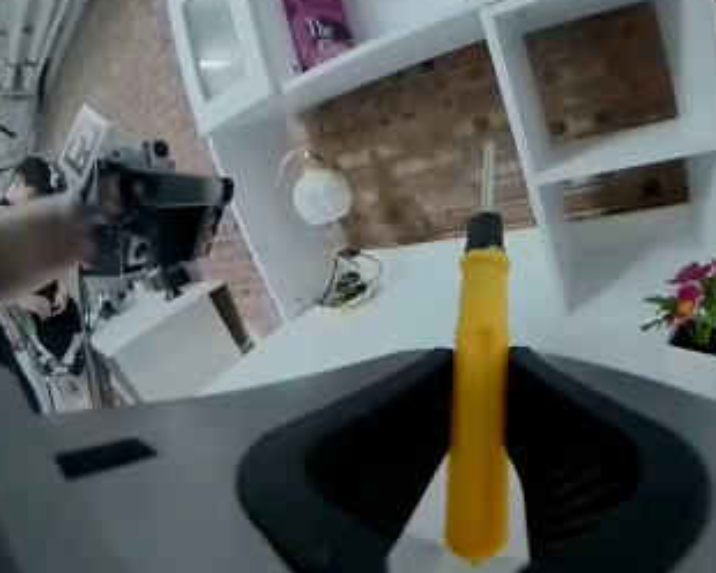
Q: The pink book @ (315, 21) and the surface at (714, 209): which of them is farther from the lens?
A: the pink book @ (315, 21)
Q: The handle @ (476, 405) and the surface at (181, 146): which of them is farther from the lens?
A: the surface at (181, 146)
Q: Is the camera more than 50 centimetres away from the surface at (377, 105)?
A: yes
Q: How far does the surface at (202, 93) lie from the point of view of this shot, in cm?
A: approximately 74.7 centimetres
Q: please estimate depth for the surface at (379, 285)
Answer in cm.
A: approximately 99.5 centimetres
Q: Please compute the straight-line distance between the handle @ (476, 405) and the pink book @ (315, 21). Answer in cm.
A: approximately 79.4 centimetres
